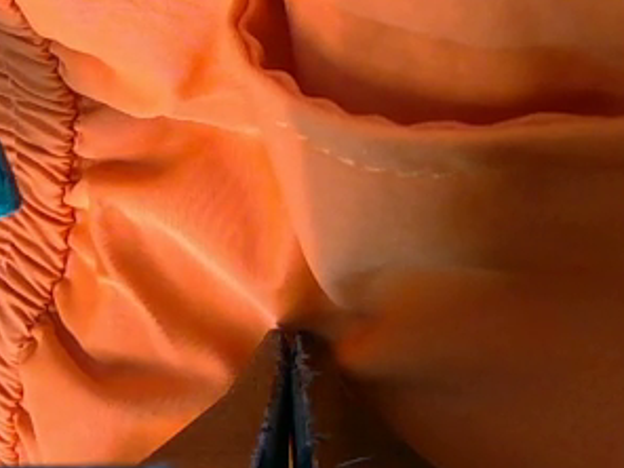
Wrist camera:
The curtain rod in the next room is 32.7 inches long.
(1) Estimate the real-world distance between pixel 515,235 and the orange cloth at pixel 559,47.
Solution: Roughly 25 mm
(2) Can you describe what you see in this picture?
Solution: Your dark gripper tips are up close against an orange piece of cloth with a gathered band along the left side, a wavy edge near the top, and a small bit of teal at the far left.
(3) depth of pixel 515,235
Solution: Roughly 111 mm
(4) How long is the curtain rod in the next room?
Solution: The curtain rod in the next room is 32.7 inches long.
(5) What is the depth value of the orange cloth at pixel 559,47?
Solution: Roughly 102 mm
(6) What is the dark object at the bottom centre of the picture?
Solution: It appears to be the tips of your own gripper's jaws.
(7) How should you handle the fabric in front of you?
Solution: Pinch a fold gently and lift it slowly so the stitching doesn't get pulled or torn.
